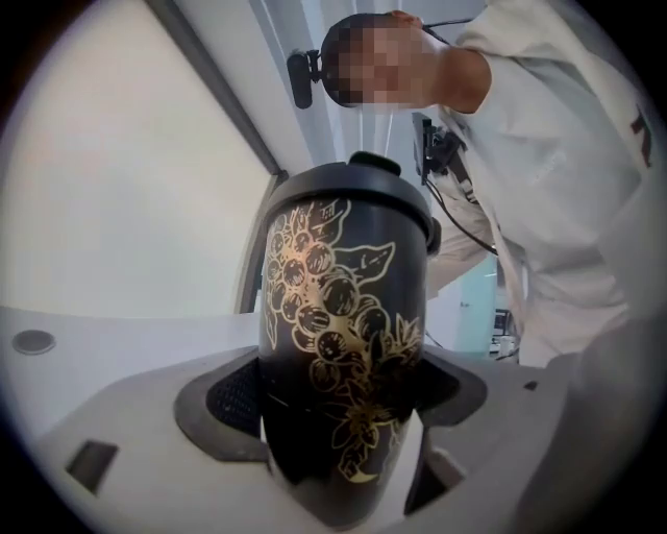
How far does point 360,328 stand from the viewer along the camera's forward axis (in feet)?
0.198

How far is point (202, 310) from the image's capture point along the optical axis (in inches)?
26.94

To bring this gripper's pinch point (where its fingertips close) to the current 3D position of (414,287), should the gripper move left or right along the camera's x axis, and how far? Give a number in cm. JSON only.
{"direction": "right", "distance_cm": 2.9}

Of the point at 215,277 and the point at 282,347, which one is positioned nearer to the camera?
the point at 282,347

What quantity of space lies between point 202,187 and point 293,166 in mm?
867

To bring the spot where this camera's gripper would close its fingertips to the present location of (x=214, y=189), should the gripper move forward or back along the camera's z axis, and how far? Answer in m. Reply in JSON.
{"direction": "forward", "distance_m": 0.582}

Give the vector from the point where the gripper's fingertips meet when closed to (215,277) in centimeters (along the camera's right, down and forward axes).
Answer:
(-71.0, 0.9, 67.2)

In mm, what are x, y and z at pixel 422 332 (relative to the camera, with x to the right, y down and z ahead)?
(46, 35, 74)

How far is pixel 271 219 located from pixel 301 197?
0.025 meters

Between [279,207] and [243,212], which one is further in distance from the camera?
[243,212]

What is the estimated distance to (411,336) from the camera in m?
0.067

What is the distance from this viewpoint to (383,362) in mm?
61

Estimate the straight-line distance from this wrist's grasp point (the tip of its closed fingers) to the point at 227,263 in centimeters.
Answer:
104.2

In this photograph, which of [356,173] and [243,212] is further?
[243,212]

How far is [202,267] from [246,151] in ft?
2.752

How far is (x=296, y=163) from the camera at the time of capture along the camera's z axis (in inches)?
47.76

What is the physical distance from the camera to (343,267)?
62 millimetres

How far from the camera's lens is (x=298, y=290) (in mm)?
66

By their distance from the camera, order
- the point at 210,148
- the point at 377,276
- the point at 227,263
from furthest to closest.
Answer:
1. the point at 227,263
2. the point at 210,148
3. the point at 377,276

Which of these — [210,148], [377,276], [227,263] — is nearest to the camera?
[377,276]

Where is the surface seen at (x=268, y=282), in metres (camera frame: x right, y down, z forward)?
(-0.035, 0.008, 0.077)

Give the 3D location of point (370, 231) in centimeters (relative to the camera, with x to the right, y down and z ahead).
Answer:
(1.4, -1.5, 6.3)

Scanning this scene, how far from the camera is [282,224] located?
75 mm

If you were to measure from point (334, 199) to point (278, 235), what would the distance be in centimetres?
3.3

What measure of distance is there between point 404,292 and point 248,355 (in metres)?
0.095

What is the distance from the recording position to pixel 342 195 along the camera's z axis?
6.6 cm

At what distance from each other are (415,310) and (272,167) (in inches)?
59.72
